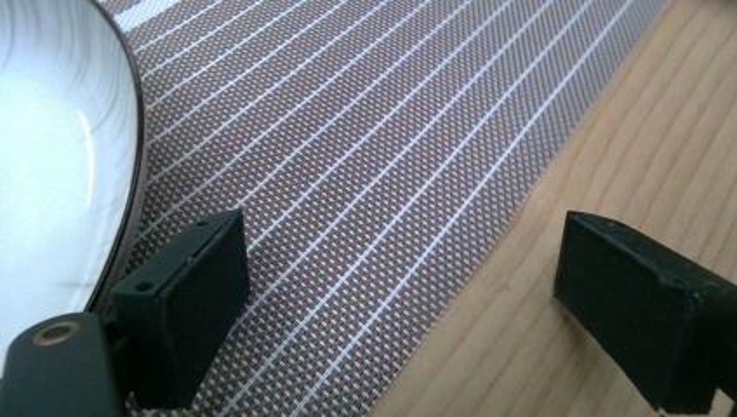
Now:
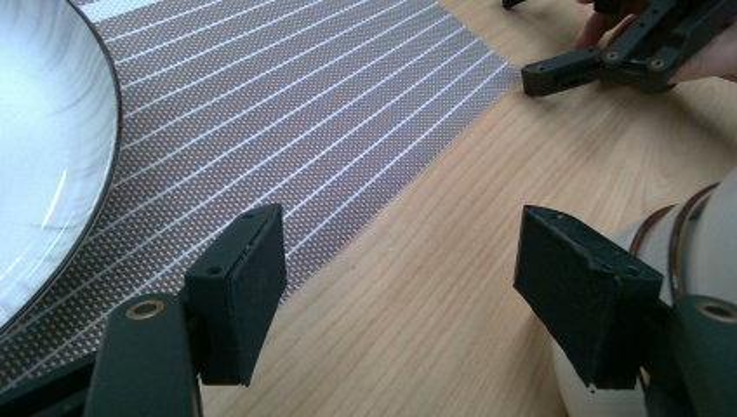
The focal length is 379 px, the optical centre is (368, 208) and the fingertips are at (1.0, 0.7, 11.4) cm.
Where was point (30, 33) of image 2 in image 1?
[55, 49]
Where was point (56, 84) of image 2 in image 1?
[81, 108]
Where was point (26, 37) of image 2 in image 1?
[52, 54]
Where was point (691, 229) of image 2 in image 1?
out of view
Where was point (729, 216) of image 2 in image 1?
out of view
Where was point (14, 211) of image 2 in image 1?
[40, 269]
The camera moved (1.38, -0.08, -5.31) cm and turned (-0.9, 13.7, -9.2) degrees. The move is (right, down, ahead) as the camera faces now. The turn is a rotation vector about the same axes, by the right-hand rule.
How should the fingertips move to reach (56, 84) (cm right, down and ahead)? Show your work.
In image 1: (81, 108)
Lens distortion: small
With the camera's turn undone = (81, 108) rotated by (0.9, -13.7, 9.2) degrees = (-71, 10)
Shift in x = -71 - 56 = -127 px
Pixels from centre = -71 - 368 = -439 px
Depth = (focal length × move right - pixels from centre × move ahead) / shift = (379 × 1.38 - (-439) × (-5.31)) / (-127) = (523.02 - 2331.09) / (-127) = -1808.07 / (-127) = 14.2 cm
Right of the camera ≈ -11.8 cm
Down from the camera ≈ -4.8 cm
From the fingertips = (right, down, depth) - fingertips = (-11.8, -4.8, 14.2) - (1.0, 0.7, 11.4) = (-12.8, -5.5, 2.8) cm
Between the fingers? no
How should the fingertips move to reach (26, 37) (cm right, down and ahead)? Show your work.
In image 1: (52, 54)
Lens distortion: small
With the camera's turn undone = (52, 54) rotated by (0.9, -13.7, 9.2) degrees = (-106, -69)
Shift in x = -106 - 26 = -132 px
Pixels from centre = -106 - 368 = -474 px
Depth = (focal length × move right - pixels from centre × move ahead) / shift = (379 × 1.38 - (-474) × (-5.31)) / (-132) = (523.02 - 2516.94) / (-132) = -1993.92 / (-132) = 15.1 cm
Right of the camera = (x - centre x) × depth / focal length = (26 - 368) × 15.1 / 379 = -13.6 cm
Down from the camera = (y - centre y) × depth / focal length = (37 - 208) × 15.1 / 379 = -6.8 cm
From the fingertips = (right, down, depth) - fingertips = (-13.6, -6.8, 15.1) - (1.0, 0.7, 11.4) = (-14.6, -7.5, 3.7) cm
Between the fingers? no
